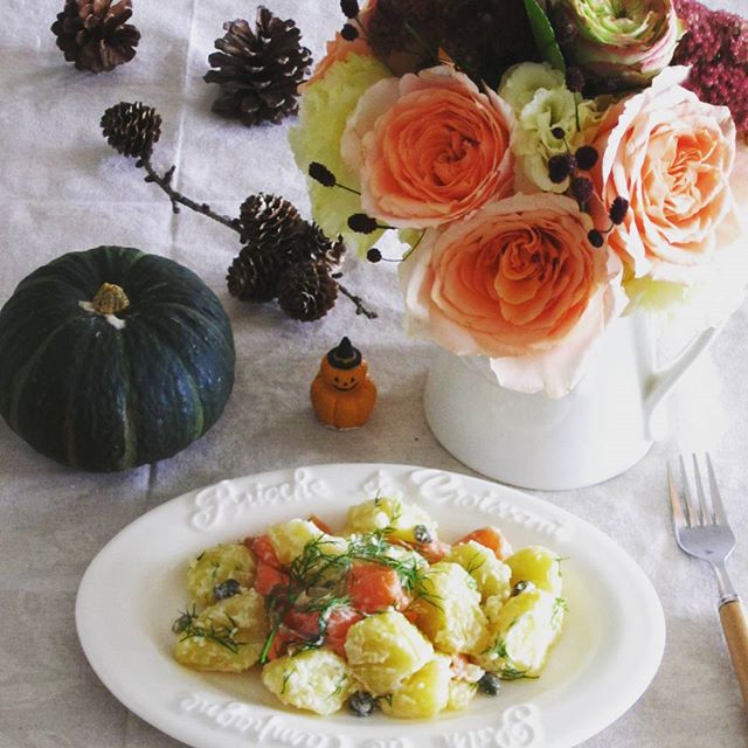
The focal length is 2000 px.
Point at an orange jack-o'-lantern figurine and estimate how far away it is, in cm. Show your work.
Pixel: (343, 388)
Endpoints: (344, 338), (344, 428)
Size in pixels = 428 − 338 = 90 px
Real size ≈ 4.2 cm
Depth = focal length × real size ÷ size in pixels = 2000 × 4.2 ÷ 90 = 93.3 cm
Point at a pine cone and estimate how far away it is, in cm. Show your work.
Pixel: (258, 69)
Endpoints: (242, 123), (274, 15)
Size in pixels = √((274 − 242)² + (123 − 15)²) = 113 px
Real size ≈ 6.3 cm
Depth = focal length × real size ÷ size in pixels = 2000 × 6.3 ÷ 113 = 111.5 cm
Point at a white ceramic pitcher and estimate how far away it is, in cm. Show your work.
Pixel: (562, 422)
Endpoints: (436, 436), (710, 343)
Size in pixels = √((710 − 436)² + (436 − 343)²) = 289 px
Real size ≈ 13.1 cm
Depth = focal length × real size ÷ size in pixels = 2000 × 13.1 ÷ 289 = 90.7 cm
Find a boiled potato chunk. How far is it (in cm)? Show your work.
Pixel: (226, 635)
Endpoints: (181, 663), (264, 609)
Size in pixels = √((264 − 181)² + (663 − 609)²) = 99 px
Real size ≈ 4.0 cm
Depth = focal length × real size ÷ size in pixels = 2000 × 4.0 ÷ 99 = 80.8 cm
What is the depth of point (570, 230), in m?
0.77
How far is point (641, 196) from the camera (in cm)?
76.3
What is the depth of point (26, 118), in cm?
113.5
